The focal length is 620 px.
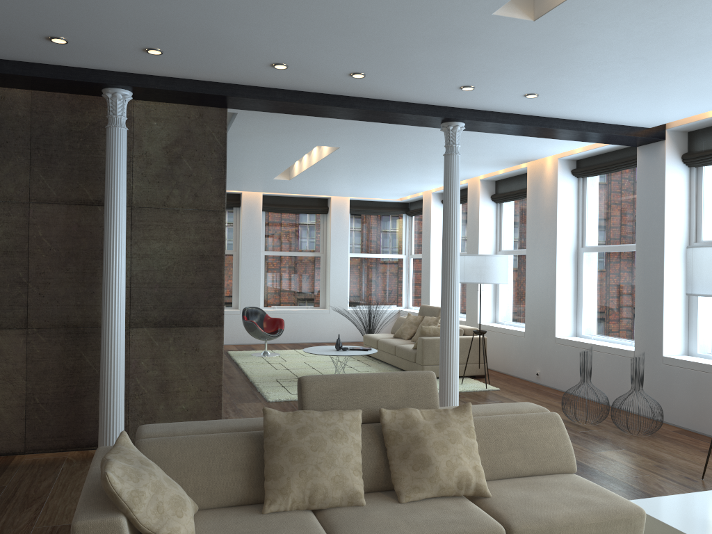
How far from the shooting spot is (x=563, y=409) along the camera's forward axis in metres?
6.23

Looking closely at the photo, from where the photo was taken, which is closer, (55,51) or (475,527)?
(475,527)

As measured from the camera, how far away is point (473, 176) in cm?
961

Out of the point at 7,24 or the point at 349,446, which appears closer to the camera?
the point at 349,446

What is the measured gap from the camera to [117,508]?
2346mm

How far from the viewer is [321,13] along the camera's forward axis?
3585mm

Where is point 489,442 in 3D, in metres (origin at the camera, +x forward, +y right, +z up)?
(3.38, 0.73, -0.96)

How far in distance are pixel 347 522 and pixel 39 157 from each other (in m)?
3.88

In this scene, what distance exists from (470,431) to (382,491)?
0.56m

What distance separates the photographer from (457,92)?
5.13 meters

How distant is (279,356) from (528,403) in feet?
23.3

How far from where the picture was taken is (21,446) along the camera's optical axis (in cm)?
490

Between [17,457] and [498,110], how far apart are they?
16.4 ft

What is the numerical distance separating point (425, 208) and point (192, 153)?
721 centimetres

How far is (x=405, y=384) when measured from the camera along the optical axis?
3381 millimetres

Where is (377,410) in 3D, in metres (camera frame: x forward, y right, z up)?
(3.30, 0.11, -0.77)

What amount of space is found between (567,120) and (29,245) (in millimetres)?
4915

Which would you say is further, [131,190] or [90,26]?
[131,190]

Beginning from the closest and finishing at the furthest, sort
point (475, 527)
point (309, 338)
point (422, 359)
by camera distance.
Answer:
point (475, 527) < point (422, 359) < point (309, 338)

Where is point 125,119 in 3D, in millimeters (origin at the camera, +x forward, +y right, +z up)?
(4925, -1841, 1174)

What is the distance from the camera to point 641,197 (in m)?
6.63

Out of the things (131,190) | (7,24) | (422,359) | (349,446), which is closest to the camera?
(349,446)

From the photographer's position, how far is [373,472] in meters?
3.12
